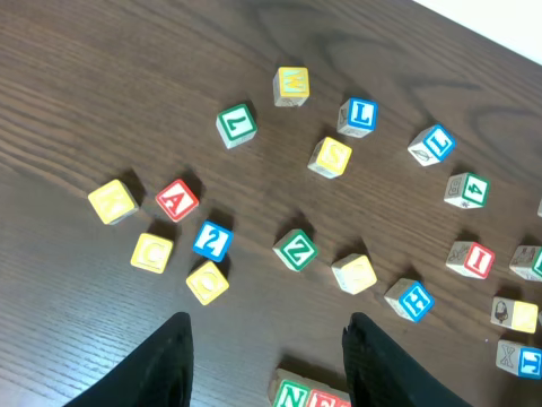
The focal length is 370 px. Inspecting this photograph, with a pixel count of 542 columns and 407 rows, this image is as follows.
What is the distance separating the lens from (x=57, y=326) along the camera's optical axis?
334 millimetres

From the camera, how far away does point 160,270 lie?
1.076ft

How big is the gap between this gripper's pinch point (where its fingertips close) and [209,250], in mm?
248

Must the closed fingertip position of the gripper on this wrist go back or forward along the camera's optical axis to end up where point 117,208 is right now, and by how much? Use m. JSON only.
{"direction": "forward", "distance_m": 0.230}

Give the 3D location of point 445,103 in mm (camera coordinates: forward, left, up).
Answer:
(434, -206, 118)

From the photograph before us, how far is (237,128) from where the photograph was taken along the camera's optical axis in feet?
1.153

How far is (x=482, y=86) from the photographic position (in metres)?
0.446

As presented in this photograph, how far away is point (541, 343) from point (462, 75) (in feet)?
1.085

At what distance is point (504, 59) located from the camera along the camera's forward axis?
45.6 centimetres

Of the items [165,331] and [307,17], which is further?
[307,17]

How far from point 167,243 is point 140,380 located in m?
0.279

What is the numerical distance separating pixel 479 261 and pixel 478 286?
49mm

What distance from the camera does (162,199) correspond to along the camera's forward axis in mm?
333

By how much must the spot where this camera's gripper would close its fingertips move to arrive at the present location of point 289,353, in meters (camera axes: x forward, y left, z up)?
(0.279, -0.021, -0.119)

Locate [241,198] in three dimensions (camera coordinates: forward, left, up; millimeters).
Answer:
(377, 31, 5)

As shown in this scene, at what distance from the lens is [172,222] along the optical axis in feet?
1.187

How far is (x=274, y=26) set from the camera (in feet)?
1.313

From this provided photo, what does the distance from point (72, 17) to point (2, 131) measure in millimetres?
132

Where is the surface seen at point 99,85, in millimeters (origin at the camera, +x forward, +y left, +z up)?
(359, 170, 117)

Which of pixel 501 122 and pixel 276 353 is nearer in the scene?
pixel 276 353

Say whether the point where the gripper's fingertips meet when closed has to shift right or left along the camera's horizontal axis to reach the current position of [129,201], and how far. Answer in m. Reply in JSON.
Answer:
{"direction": "left", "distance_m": 0.124}

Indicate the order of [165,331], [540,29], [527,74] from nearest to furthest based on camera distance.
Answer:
[165,331], [540,29], [527,74]

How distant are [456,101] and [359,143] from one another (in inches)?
5.40

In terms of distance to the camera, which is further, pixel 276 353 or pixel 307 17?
pixel 307 17

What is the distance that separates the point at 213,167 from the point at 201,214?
0.049 meters

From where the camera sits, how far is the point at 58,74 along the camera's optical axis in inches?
13.88

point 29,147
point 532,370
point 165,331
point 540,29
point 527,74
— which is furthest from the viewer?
point 527,74
